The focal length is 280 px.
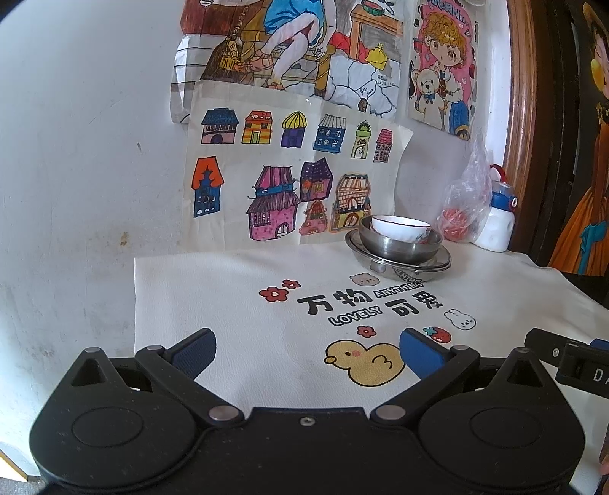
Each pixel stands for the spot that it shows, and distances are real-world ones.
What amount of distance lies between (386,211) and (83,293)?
537mm

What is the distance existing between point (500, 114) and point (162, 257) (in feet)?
2.751

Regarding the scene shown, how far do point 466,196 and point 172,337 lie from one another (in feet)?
1.967

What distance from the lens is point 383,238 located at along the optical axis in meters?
0.366

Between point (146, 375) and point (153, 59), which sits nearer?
point (146, 375)

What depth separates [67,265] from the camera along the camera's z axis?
29.1 cm

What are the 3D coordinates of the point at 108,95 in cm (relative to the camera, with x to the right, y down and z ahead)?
(-24.3, -20.4, 23.8)

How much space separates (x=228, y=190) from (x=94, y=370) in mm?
333

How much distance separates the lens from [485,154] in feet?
1.670

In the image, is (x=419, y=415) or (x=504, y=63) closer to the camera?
(x=419, y=415)

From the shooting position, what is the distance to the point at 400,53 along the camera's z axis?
397 mm

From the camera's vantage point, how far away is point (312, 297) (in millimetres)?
319

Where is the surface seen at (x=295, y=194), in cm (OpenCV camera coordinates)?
(-1.7, -10.3, 42.1)

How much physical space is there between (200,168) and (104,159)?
0.434ft

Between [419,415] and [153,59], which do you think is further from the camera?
[153,59]

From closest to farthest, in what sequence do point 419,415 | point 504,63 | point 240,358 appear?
1. point 419,415
2. point 240,358
3. point 504,63

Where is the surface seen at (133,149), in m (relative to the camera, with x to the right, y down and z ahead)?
(-0.217, -0.142, 0.287)

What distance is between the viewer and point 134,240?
333 mm

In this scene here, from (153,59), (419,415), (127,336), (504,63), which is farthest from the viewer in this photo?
(504,63)

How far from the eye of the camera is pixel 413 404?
6.1 centimetres

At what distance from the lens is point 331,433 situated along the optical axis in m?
0.053

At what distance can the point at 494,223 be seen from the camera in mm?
533

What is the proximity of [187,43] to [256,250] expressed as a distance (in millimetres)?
311
